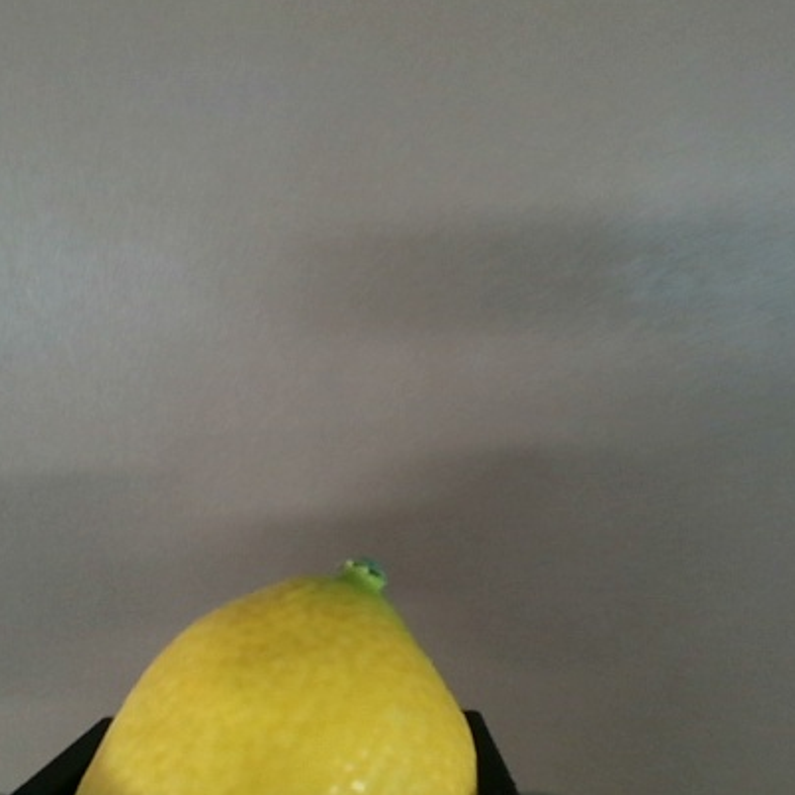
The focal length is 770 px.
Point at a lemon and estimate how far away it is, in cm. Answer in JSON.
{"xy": [275, 792], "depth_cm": 10.1}
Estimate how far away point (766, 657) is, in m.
0.27
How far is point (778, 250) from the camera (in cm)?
24.1
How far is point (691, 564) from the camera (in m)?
0.27
